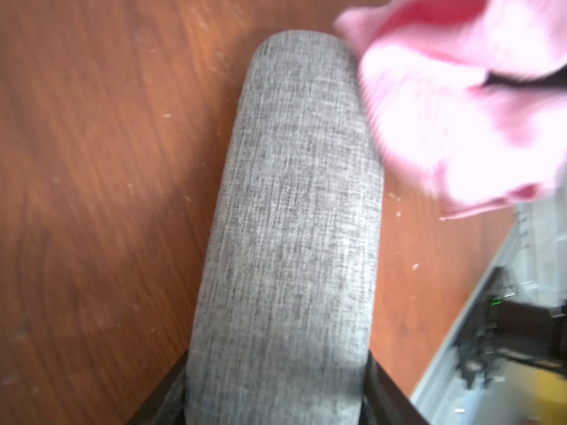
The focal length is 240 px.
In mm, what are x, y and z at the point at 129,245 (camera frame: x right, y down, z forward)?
(-57, 11, 86)

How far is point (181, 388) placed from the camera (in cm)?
7.6

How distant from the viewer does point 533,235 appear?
20.67 inches

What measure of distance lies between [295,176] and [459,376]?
356 millimetres

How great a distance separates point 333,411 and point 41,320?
0.309ft

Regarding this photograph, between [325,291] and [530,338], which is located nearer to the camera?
[325,291]

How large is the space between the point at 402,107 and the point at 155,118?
0.302 feet

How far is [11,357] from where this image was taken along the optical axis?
68mm

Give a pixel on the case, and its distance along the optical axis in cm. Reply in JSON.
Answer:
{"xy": [291, 220], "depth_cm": 7.8}

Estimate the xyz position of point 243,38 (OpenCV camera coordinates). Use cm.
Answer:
(-1.9, -7.9, 11.6)

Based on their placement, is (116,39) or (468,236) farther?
(468,236)

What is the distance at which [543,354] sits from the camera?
289 millimetres

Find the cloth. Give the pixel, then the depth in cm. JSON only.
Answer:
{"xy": [474, 110], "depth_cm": 8.8}

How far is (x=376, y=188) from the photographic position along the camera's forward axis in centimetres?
8.7

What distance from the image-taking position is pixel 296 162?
81 millimetres

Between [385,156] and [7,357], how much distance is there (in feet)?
0.442

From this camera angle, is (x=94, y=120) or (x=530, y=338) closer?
(x=94, y=120)

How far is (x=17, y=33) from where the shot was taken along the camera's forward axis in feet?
0.230

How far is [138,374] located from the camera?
87mm
